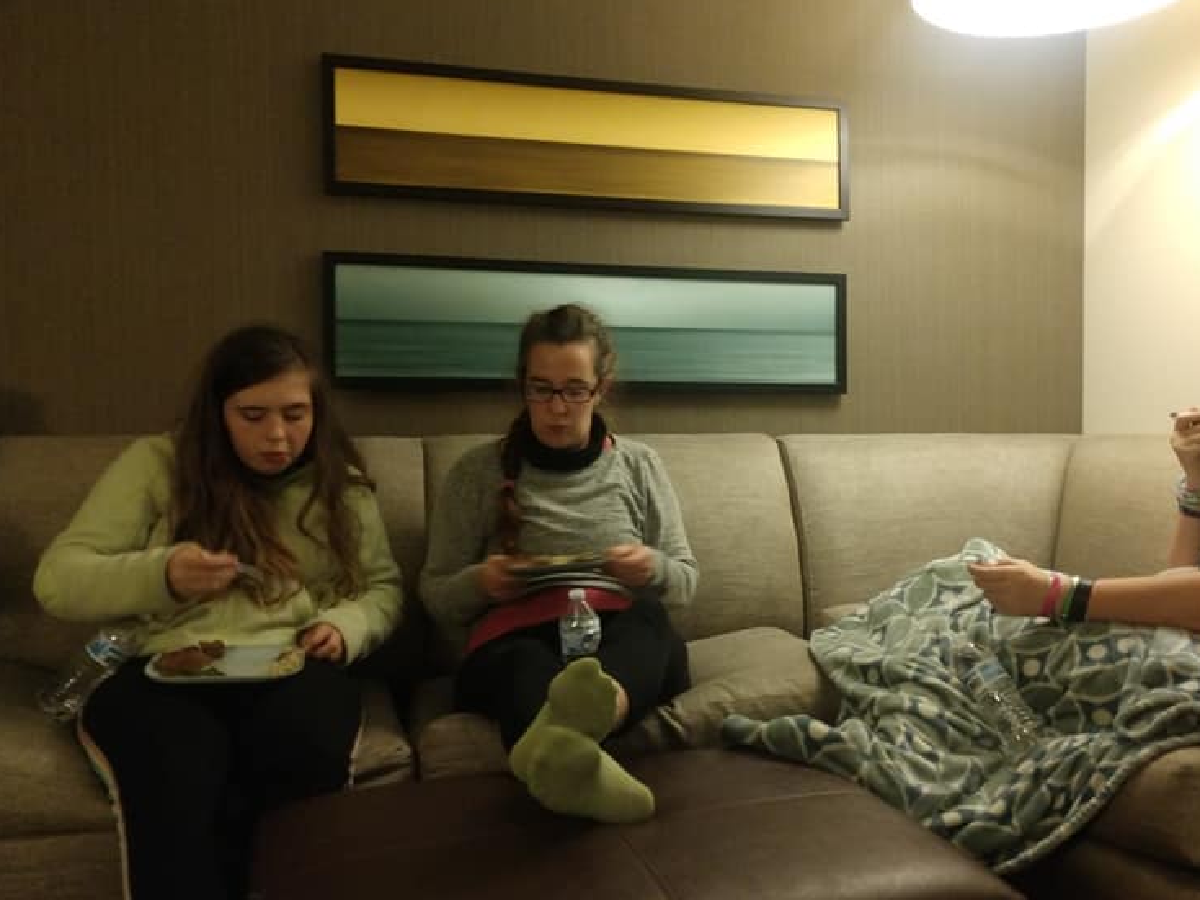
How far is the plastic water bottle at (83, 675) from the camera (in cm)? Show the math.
Endpoints: (127, 629), (50, 716)
Actual size ≈ 17.7 cm
Size in pixels = √((127 − 50)² + (716 − 629)²) = 116 px
Focal length ≈ 1120 px
Depth = focal length × actual size / size in pixels = 1120 × 17.7 / 116 = 170.9 cm
